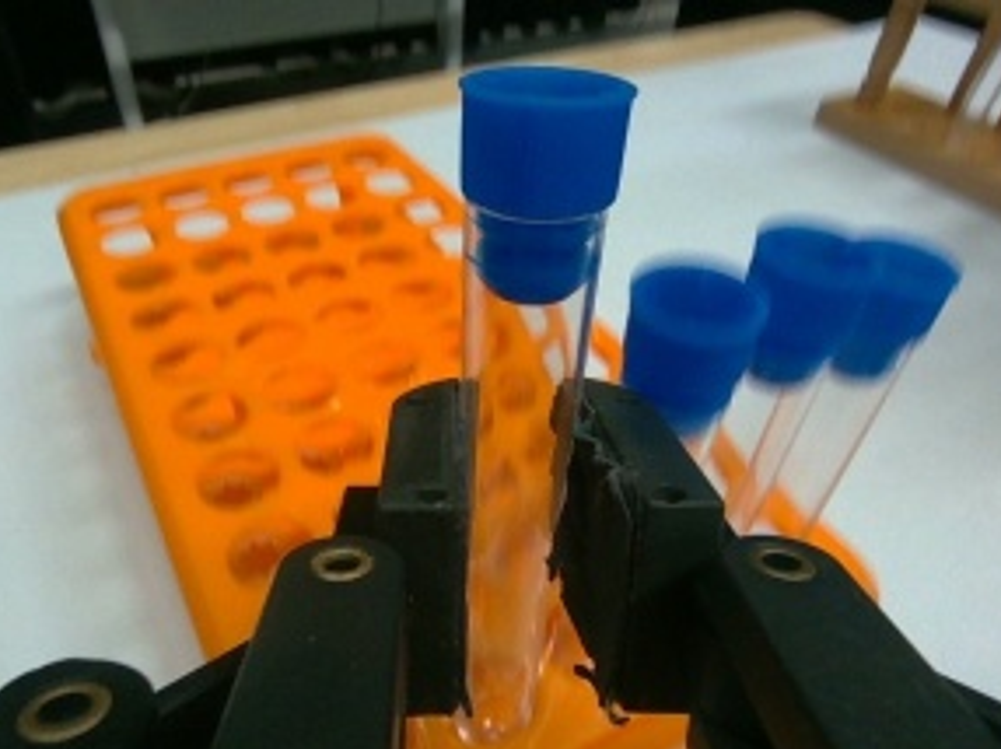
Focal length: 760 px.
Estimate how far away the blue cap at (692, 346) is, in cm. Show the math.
True span ~ 1.5 cm
Edges: (632, 316), (744, 372)
Span in the image = sqrt((744 - 632)**2 + (372 - 316)**2) = 125 px
Distance = focal length * true span / span in the image = 760 * 1.5 / 125 = 9.1 cm
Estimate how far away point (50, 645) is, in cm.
18.9
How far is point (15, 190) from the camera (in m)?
0.390
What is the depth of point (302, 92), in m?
2.008
